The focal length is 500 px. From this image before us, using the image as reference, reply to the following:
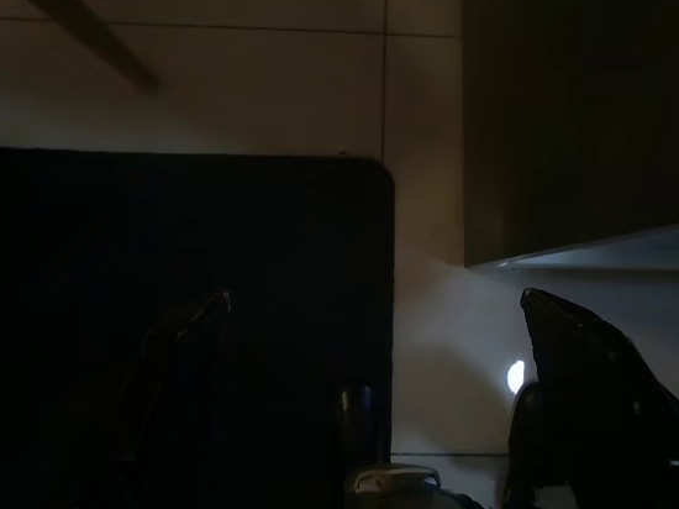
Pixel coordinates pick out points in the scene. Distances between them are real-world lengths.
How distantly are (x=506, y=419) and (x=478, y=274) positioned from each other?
0.655 ft

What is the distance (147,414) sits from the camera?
0.071 metres

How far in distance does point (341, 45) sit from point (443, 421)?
1.774 ft

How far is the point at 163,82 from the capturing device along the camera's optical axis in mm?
694

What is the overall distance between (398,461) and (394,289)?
229 millimetres

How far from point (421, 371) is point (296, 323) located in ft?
0.589

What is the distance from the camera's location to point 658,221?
291 mm

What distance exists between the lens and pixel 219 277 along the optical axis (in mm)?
664

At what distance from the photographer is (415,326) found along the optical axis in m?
0.665

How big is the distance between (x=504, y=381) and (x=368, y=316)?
206 millimetres

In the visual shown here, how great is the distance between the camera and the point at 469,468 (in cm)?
65.4

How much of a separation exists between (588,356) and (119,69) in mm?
706

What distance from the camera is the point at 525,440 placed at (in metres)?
0.630

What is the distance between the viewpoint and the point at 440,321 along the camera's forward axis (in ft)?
2.189

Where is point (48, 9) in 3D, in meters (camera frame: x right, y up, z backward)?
(-0.296, 0.249, -0.505)

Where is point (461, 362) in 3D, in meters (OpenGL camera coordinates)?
(0.165, -0.147, -0.663)

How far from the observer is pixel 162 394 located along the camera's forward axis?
75 mm

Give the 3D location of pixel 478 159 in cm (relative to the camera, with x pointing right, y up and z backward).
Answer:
(17.5, 11.9, -62.0)
